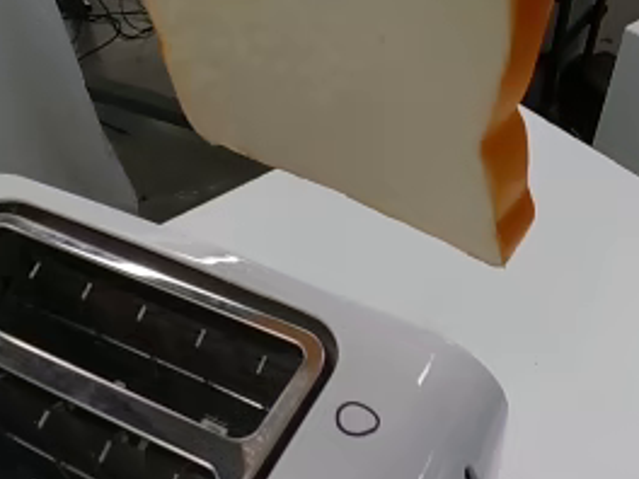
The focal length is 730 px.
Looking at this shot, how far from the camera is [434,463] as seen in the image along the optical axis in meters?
0.211

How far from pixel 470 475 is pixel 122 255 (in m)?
0.141

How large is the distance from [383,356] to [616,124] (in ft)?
4.220

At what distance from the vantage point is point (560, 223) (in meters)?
0.587

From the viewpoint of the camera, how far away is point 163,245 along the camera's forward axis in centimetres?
26.8

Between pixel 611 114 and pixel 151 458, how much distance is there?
4.359ft

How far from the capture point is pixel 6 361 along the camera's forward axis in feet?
0.779

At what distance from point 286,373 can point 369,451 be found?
4.9 cm

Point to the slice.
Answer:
[347,81]

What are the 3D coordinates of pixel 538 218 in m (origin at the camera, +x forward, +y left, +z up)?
(0.593, -0.178, 0.017)

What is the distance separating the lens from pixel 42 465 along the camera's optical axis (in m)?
0.260

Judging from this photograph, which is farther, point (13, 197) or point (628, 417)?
point (628, 417)

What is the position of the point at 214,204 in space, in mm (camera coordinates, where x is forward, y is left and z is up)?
(631, 90, 30)

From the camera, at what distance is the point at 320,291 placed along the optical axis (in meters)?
0.250

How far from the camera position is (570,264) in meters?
0.557

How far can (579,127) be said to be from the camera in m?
1.791

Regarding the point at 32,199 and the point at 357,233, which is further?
the point at 357,233

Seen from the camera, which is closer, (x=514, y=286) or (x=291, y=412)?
(x=291, y=412)
